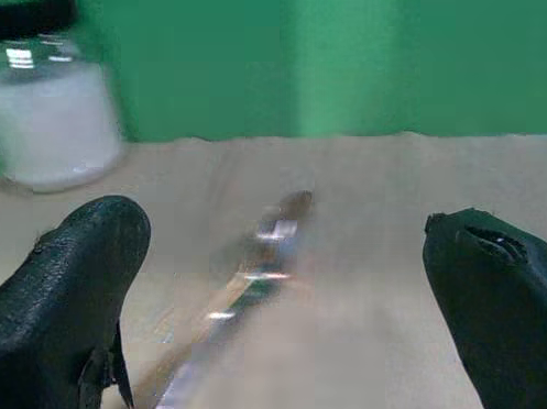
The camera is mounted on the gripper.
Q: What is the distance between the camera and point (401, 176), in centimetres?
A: roughly 36.3 centimetres
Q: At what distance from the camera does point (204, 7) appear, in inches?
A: roughly 14.6 inches
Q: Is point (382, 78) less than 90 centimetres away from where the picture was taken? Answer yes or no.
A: yes
